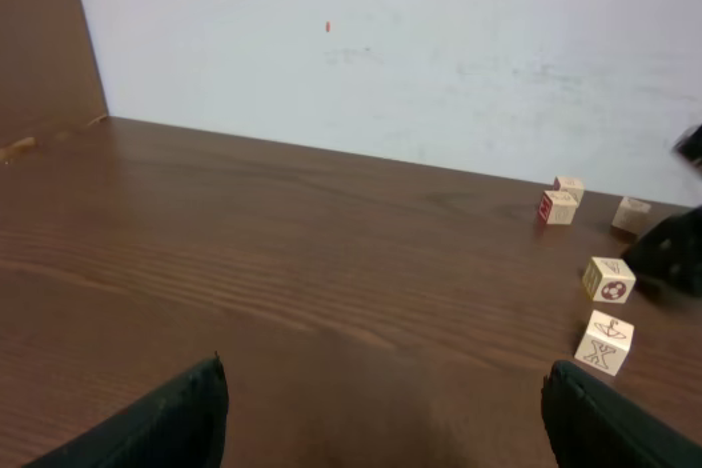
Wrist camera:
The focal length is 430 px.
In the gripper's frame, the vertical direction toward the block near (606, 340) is down.
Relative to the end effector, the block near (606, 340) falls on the right.
